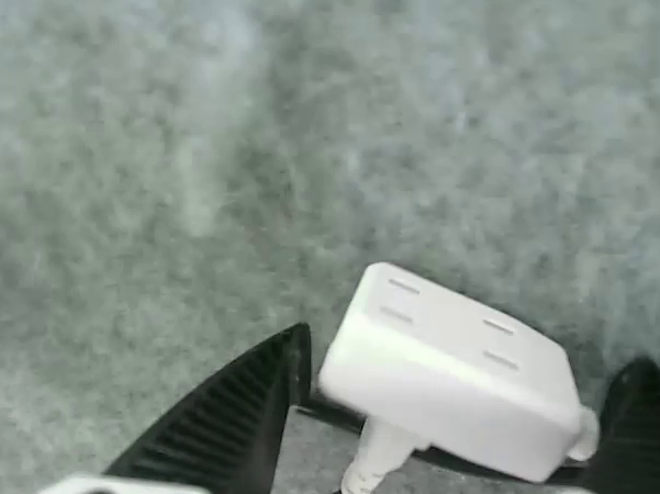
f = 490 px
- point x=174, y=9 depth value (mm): 113
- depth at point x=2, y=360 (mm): 184
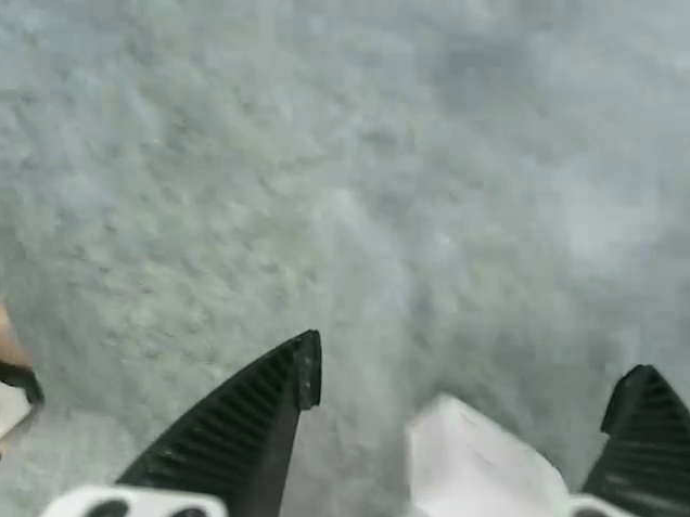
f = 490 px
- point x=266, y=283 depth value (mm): 153
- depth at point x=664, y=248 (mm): 125
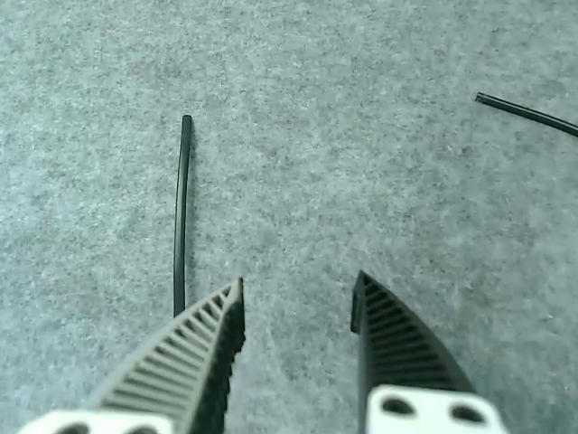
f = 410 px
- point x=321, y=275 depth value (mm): 204
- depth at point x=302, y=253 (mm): 209
